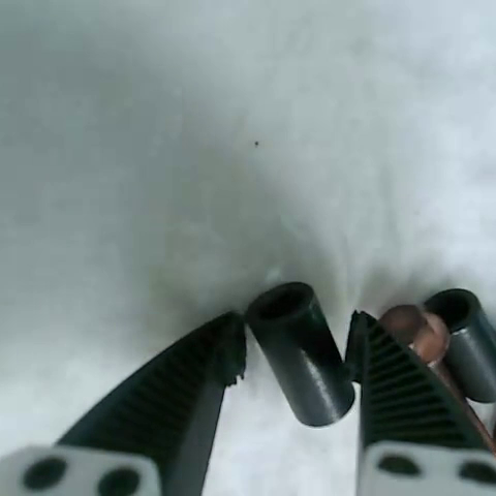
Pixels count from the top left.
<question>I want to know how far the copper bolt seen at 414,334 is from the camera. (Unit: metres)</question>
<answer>0.140 m</answer>
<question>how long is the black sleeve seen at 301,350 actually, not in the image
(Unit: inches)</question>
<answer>1.6 in</answer>
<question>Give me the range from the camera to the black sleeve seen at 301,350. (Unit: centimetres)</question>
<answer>12.2 cm</answer>
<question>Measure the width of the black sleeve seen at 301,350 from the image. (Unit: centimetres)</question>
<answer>1.9 cm</answer>
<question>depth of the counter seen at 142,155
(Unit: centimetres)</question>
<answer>10.6 cm</answer>
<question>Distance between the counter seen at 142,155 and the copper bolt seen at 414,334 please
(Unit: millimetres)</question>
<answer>93 mm</answer>
